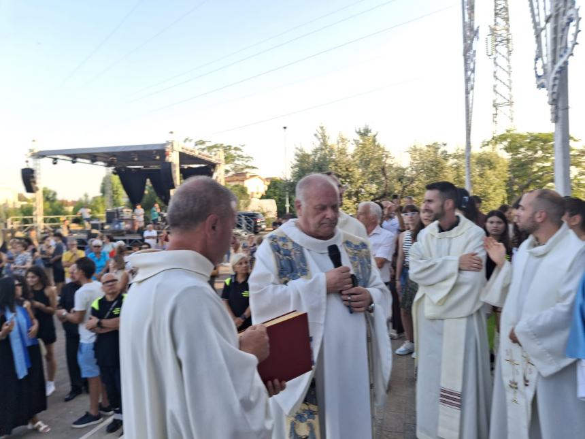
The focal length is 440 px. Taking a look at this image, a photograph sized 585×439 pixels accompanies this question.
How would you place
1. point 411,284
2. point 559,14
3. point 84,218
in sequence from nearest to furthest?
point 559,14, point 411,284, point 84,218

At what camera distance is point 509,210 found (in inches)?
279

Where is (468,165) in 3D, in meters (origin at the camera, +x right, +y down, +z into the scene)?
(5.77, -1.76, 14.38)

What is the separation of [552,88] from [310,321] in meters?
3.70

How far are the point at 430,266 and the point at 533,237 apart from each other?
829 millimetres

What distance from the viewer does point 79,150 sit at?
65.2 feet

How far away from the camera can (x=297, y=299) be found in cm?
266

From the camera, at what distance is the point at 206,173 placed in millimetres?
22047

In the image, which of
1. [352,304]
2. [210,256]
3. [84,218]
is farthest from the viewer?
[84,218]

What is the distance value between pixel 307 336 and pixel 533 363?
6.26 feet

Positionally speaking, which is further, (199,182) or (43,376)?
(43,376)

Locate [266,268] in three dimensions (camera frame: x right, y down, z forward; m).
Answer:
(-0.17, 0.32, 2.82)

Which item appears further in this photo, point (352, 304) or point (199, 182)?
point (352, 304)

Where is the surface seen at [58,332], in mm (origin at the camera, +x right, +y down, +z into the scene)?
(-4738, 2290, 8891)

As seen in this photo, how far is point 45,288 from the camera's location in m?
5.70

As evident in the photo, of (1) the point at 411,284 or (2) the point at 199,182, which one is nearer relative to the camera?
(2) the point at 199,182

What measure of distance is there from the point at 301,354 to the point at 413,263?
226 centimetres

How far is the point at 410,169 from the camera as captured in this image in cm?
2120

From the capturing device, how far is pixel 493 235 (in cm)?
514

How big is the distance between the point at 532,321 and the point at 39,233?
867 inches

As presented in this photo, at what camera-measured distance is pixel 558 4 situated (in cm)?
421

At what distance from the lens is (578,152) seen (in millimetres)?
18891

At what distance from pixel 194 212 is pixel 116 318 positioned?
358 centimetres
